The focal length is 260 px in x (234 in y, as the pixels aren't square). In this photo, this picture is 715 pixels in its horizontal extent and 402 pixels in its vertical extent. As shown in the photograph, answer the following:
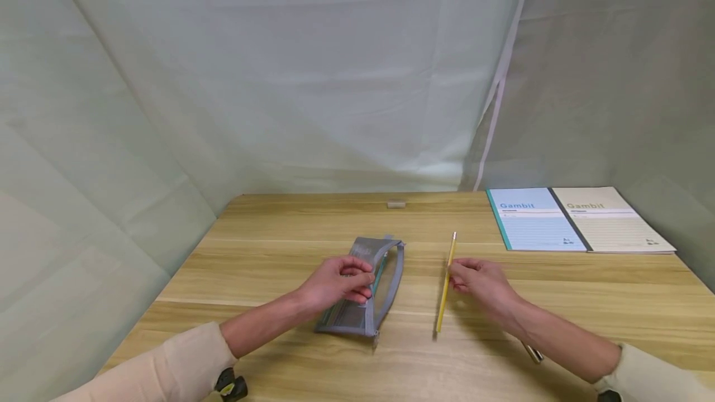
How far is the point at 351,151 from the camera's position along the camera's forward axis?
1.969 ft

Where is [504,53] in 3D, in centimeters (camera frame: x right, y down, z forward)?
(23.4, -28.3, 45.4)

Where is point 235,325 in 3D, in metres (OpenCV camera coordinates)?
(-0.157, 0.161, 0.309)

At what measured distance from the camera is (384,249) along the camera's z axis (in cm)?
48.3

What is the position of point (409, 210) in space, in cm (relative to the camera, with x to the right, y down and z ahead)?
(10.1, 2.6, 65.7)

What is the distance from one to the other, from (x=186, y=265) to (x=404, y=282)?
1.582 ft

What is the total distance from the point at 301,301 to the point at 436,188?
47.9 centimetres

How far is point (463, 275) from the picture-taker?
0.393m

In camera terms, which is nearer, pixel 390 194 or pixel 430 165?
pixel 430 165

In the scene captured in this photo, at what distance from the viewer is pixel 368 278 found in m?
0.417

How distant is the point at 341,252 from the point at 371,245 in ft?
0.214

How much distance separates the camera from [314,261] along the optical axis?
559 mm

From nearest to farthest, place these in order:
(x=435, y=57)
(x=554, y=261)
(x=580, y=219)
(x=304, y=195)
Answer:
1. (x=435, y=57)
2. (x=554, y=261)
3. (x=580, y=219)
4. (x=304, y=195)

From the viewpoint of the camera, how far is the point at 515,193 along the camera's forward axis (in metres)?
0.659

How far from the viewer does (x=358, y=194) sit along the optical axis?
720 mm

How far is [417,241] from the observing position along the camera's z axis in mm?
574

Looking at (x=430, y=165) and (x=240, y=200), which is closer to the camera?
(x=430, y=165)

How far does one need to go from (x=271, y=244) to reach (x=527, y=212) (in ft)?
1.965

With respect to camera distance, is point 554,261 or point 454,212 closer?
point 554,261

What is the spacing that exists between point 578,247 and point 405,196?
38.6cm

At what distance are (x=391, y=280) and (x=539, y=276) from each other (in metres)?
0.273

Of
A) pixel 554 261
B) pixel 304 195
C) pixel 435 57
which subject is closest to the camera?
pixel 435 57

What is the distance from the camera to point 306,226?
63.7cm
